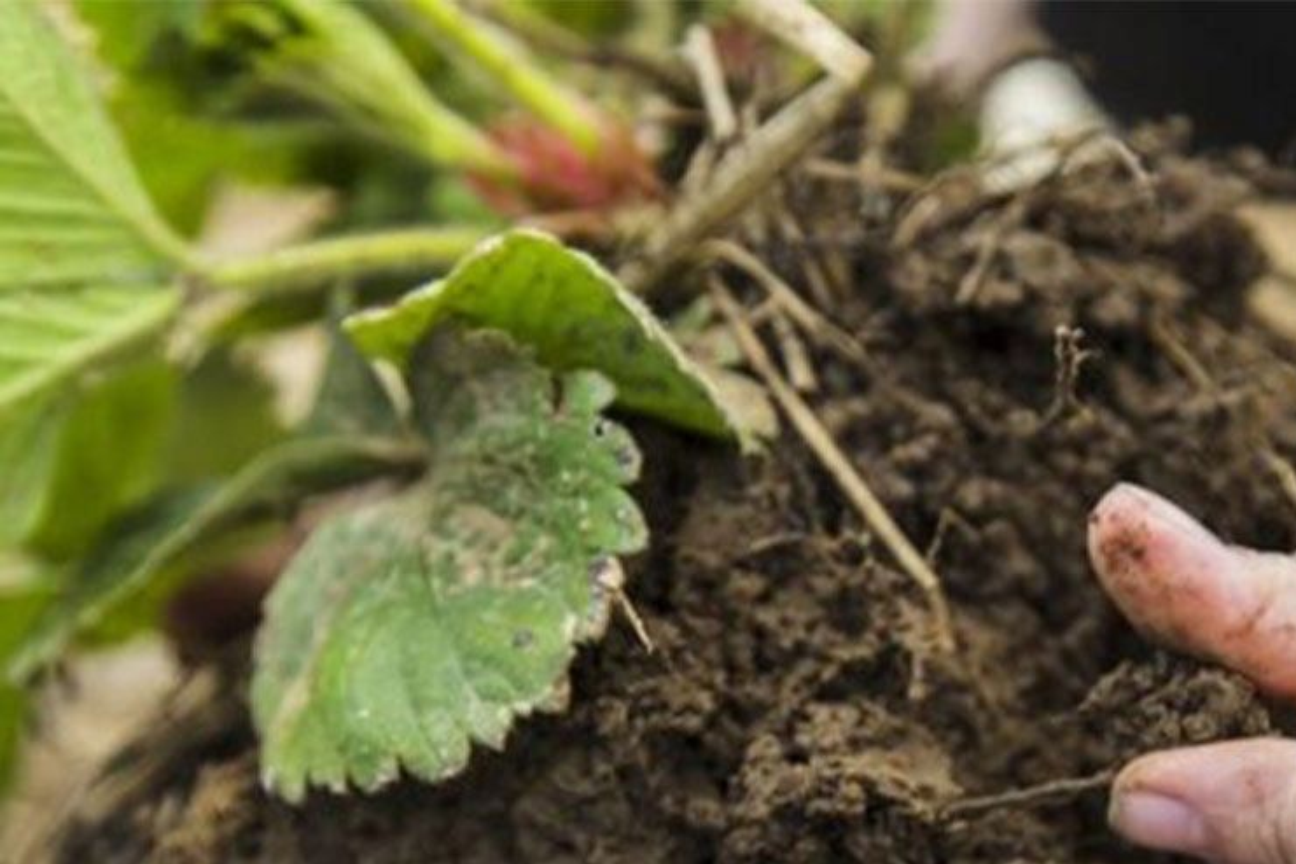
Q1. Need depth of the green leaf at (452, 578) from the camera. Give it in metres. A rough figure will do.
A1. 0.44

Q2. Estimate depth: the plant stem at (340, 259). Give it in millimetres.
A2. 470

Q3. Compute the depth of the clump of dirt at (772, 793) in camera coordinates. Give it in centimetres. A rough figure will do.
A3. 43

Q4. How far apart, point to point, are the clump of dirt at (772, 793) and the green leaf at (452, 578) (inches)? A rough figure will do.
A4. 2

